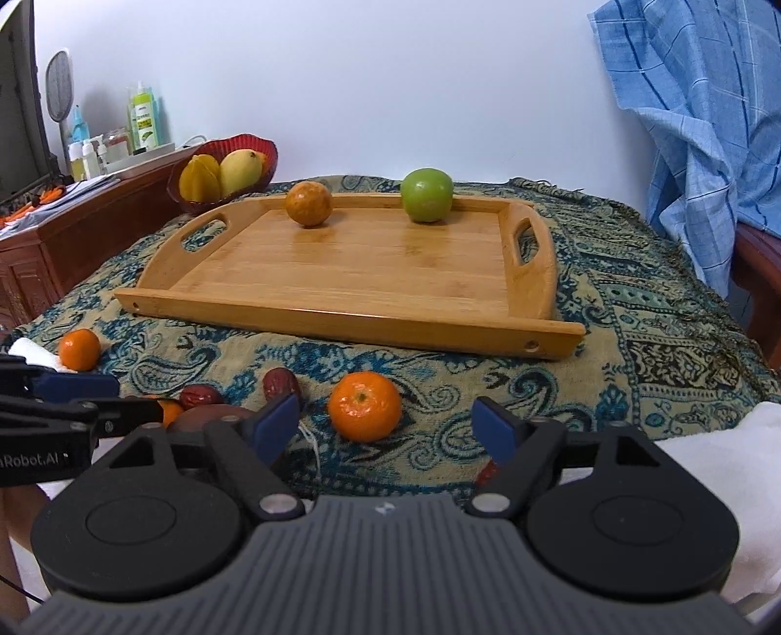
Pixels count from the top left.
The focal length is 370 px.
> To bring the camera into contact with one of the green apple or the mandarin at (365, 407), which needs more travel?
the green apple
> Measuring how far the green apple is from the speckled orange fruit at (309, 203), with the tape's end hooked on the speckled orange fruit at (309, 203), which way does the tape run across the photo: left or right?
right
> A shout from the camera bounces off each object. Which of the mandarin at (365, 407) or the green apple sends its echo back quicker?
the mandarin
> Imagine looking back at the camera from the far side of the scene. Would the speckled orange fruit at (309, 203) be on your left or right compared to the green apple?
right
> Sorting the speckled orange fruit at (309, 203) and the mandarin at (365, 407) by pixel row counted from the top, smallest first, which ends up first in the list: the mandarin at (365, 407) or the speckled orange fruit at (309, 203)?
the speckled orange fruit
